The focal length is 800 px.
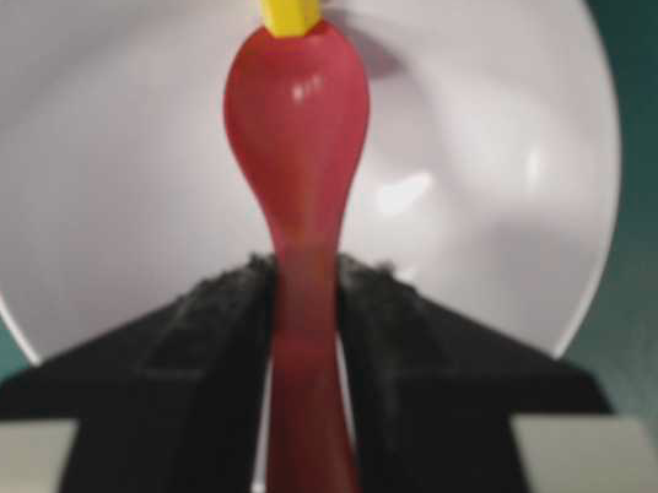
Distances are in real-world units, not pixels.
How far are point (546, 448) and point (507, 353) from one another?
2.0 cm

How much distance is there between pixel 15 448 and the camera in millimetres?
73

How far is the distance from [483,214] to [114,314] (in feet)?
0.343

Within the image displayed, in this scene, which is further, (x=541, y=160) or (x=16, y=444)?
(x=541, y=160)

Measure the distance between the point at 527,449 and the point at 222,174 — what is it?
6.73 inches

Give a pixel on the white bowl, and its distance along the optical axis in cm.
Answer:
[92,183], 22.0 cm

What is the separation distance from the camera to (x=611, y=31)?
230mm

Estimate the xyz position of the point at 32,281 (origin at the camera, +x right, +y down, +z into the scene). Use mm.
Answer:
(-76, 9, 204)

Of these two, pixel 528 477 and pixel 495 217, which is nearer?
pixel 528 477

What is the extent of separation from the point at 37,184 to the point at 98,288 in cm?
3.3

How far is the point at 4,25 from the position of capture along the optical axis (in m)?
0.191

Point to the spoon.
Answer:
(296, 145)

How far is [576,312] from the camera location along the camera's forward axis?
18.0cm

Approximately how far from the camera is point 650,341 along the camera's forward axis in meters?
0.244

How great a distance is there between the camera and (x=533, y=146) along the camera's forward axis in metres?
0.197

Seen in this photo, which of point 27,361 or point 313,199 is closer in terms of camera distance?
point 313,199

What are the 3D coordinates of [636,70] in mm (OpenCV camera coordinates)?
(89, -51, 230)

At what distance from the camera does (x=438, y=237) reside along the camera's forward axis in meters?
0.226

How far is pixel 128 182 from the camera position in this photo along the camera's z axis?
22.7 centimetres
